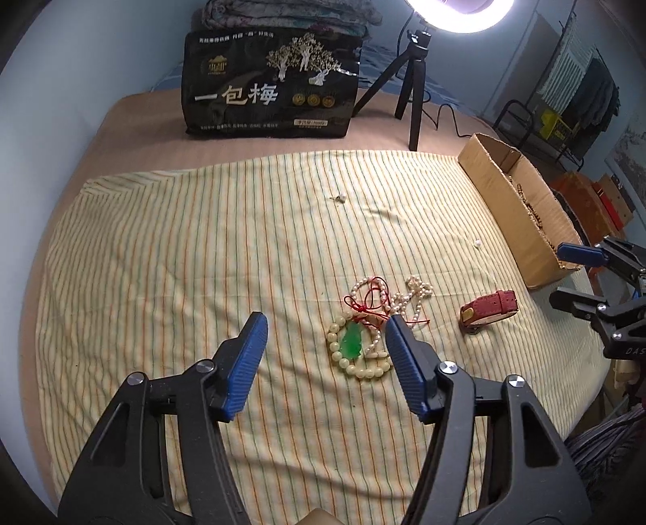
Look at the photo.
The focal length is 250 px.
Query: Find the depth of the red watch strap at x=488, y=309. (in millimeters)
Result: It's roughly 172 mm from the lens.
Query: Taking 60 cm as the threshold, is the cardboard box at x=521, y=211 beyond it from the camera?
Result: No
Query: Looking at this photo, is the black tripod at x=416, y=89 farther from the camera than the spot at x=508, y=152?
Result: No
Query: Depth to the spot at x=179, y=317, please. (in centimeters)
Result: Estimated at 17 cm.
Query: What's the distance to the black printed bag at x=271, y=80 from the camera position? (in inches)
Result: Around 10 in.
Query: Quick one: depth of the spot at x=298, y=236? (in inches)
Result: It's 9 in away.
